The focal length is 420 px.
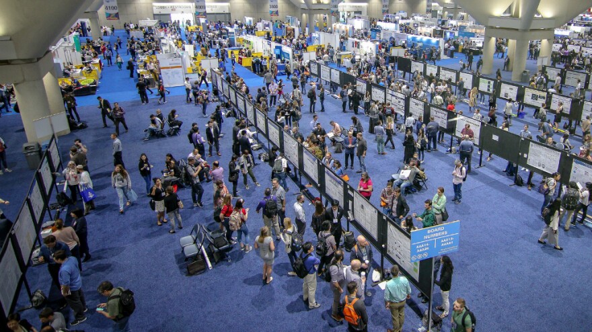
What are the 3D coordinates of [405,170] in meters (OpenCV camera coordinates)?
(3.52, 0.14, 13.30)

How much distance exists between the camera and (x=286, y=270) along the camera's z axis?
10.1m

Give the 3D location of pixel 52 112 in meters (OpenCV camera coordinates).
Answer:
(-12.65, -2.78, 21.62)

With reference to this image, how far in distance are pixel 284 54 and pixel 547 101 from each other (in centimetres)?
2222

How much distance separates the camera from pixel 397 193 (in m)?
11.0

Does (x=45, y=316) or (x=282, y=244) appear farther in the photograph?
(x=282, y=244)

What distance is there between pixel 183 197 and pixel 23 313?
19.2 feet

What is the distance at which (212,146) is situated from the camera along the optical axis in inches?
735

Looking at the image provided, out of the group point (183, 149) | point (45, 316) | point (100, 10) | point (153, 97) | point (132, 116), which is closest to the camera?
point (45, 316)

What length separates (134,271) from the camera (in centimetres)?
1023

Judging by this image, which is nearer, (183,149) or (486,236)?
(486,236)

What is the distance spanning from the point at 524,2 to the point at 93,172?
93.5ft

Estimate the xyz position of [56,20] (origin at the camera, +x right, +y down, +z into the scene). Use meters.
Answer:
(-8.67, -5.26, 15.02)

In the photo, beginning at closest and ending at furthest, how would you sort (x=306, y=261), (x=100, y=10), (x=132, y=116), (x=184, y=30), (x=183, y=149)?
(x=306, y=261) → (x=183, y=149) → (x=132, y=116) → (x=184, y=30) → (x=100, y=10)

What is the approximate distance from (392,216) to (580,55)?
37.0m

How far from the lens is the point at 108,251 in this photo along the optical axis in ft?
36.4

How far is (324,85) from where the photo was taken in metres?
31.1

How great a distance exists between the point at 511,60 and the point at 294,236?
34570 mm

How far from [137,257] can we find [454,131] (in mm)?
13108

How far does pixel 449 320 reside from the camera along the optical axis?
8391mm

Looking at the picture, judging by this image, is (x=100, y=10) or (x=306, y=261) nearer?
(x=306, y=261)

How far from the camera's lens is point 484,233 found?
1138cm

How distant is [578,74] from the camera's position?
2567 cm
